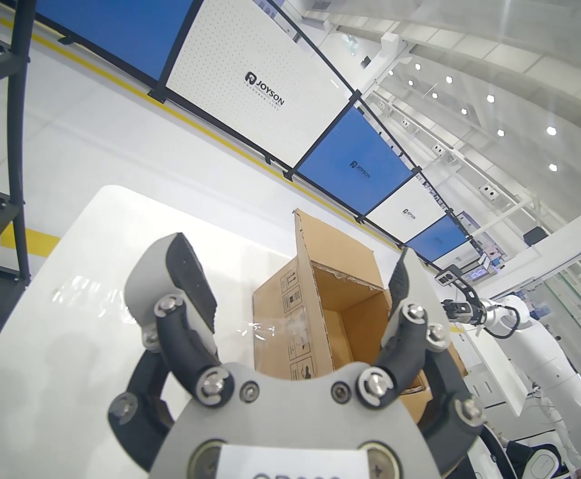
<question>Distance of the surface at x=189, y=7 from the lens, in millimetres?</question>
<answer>1459</answer>
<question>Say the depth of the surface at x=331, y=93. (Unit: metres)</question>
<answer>2.072</answer>
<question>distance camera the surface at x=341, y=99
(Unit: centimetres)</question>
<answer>213.0</answer>
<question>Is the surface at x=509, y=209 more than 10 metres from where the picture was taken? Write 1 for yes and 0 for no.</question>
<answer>0</answer>
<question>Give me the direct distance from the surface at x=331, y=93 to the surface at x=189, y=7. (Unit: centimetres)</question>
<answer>131.7</answer>
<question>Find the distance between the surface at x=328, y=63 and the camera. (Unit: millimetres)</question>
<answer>1877</answer>
